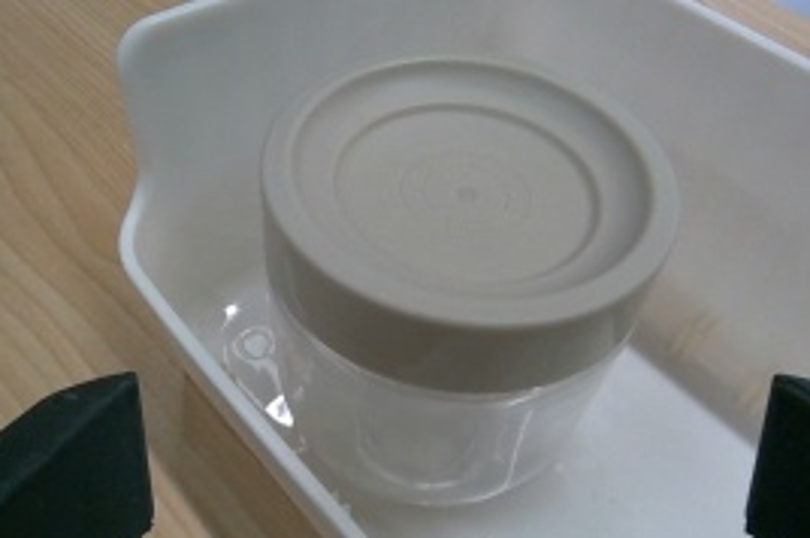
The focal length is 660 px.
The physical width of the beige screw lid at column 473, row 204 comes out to 7 centimeters.
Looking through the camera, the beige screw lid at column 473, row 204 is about 13 centimeters away.
